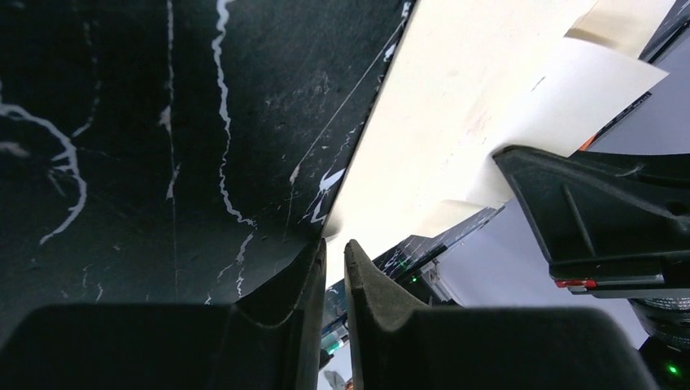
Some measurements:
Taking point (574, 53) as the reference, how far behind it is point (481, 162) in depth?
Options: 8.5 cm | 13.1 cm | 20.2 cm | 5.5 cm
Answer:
5.5 cm
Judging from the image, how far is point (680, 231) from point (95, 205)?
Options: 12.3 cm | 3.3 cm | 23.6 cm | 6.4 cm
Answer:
23.6 cm
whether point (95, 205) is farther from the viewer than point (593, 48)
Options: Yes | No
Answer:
No
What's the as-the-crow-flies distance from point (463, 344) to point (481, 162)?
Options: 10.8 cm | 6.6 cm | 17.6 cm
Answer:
17.6 cm
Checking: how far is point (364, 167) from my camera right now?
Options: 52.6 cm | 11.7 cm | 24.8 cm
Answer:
11.7 cm
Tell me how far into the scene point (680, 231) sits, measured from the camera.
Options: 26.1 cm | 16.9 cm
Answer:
16.9 cm
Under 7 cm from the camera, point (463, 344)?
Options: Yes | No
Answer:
Yes
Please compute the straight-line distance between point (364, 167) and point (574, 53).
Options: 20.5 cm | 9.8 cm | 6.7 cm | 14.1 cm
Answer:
9.8 cm
